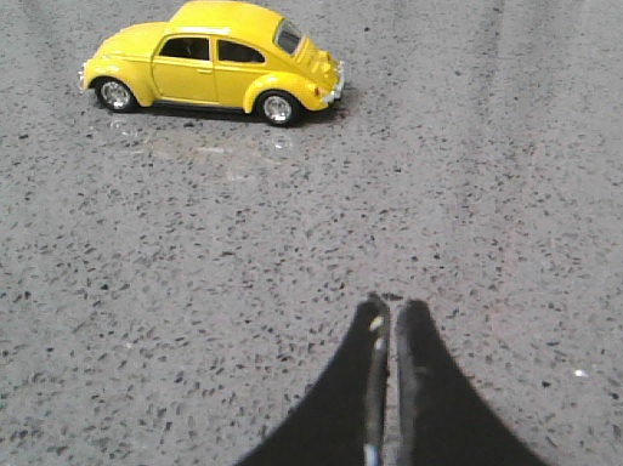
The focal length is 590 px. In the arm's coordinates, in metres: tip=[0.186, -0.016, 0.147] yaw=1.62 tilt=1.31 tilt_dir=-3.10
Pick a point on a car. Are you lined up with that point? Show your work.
Car: at (211, 62)
Going straight down, the gripper lands at: (397, 463)
Offset right in the picture ≈ -0.072 m
Offset up in the picture ≈ 0.155 m
Picture right, in the arm's axes = (cos(yaw), sin(yaw)) = (cos(1.62), sin(1.62)) = (-0.049, 0.999)
Picture up, in the arm's axes = (-sin(yaw), cos(yaw)) = (-0.999, -0.049)
Move = offset right × picture right + offset up × picture up = -0.072 × (-0.049, 0.999) + 0.155 × (-0.999, -0.049) = (-0.151, -0.080) m
New position = tip + move = (0.186, -0.016) + (-0.151, -0.080) = (0.035, -0.096) m
Length of the move = √((-0.151)² + (-0.080)²) = 0.171 m
Lined up (within 0.02 m)? 0.171 ≥ 0.02, so no
